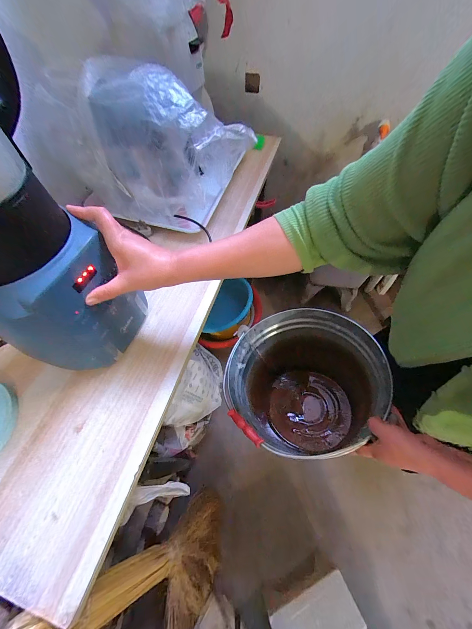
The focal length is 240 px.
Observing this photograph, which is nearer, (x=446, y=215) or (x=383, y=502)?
(x=446, y=215)

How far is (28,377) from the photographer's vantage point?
0.398 m

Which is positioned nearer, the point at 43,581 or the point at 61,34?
the point at 43,581

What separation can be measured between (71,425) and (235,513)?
2.536 ft

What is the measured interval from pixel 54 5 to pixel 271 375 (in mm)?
1020

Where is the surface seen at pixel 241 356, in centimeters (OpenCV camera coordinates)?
(1.4, 10.9, 61.1)

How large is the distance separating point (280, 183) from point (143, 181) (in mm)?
737

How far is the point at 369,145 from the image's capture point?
944 millimetres

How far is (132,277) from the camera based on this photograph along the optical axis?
0.313m

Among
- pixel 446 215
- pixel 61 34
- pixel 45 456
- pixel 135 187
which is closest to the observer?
pixel 446 215

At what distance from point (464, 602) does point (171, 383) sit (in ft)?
3.959

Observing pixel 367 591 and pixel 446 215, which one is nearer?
pixel 446 215

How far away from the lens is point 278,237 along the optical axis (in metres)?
0.313

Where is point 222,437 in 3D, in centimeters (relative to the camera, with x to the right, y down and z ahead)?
(-5.9, 52.6, 100.7)

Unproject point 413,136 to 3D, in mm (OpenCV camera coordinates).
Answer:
(150, -151, 206)

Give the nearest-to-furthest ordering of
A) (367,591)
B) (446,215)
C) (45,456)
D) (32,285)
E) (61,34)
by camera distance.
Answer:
1. (446,215)
2. (32,285)
3. (45,456)
4. (61,34)
5. (367,591)

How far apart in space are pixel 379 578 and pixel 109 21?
5.377ft

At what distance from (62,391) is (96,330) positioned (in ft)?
0.481

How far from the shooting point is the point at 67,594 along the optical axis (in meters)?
0.272

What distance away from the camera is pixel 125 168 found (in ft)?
1.580

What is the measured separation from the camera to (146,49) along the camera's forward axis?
560mm

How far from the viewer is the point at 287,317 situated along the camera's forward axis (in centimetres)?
63.2

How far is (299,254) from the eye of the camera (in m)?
0.311
